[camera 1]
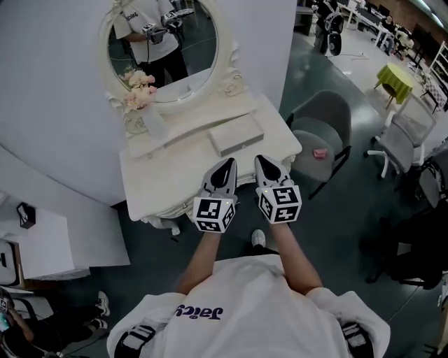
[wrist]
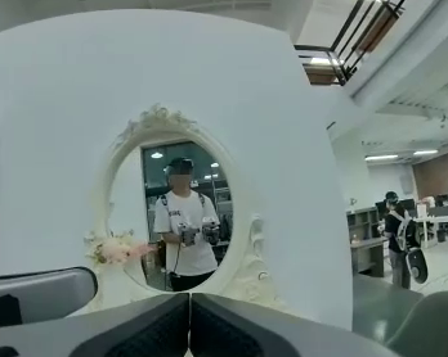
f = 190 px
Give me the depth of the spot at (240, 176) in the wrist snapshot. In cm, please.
63.6 centimeters
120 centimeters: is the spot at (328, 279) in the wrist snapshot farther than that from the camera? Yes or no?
No
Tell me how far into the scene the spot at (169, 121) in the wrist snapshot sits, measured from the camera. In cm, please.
65.1 centimeters
